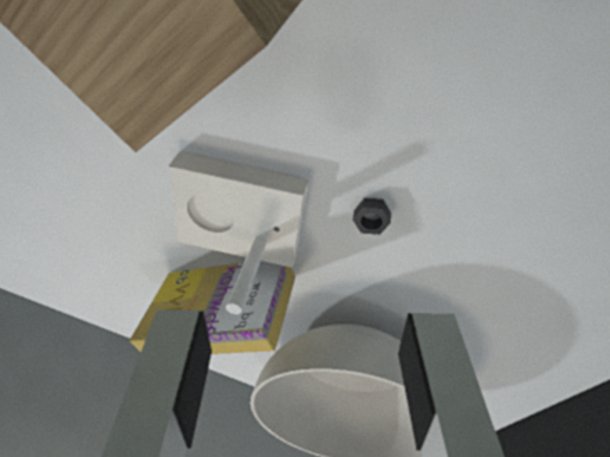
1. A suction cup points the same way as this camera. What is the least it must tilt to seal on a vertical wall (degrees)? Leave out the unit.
48
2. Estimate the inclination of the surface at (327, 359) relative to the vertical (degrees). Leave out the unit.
3
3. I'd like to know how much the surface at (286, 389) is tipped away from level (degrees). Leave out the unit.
60
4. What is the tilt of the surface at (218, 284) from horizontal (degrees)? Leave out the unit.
90
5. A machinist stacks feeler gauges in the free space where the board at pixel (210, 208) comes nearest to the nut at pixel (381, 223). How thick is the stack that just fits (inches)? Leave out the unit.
1.2
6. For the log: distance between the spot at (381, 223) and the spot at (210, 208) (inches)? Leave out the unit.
4.1
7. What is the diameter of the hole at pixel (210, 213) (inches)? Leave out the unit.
1.2
